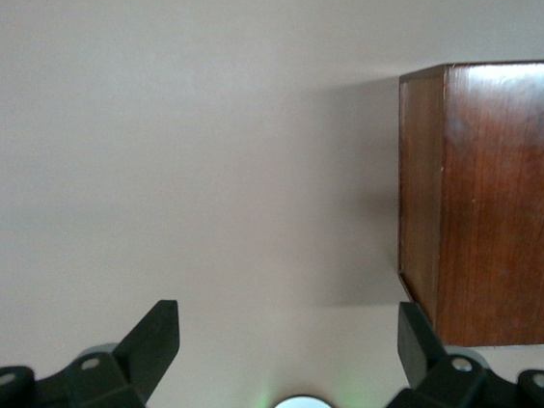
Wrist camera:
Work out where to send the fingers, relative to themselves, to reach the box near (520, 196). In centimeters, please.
Right by 25.0 centimeters, up by 2.1 centimeters and forward by 26.7 centimeters

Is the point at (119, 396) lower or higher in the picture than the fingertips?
Lower

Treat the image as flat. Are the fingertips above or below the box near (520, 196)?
Below

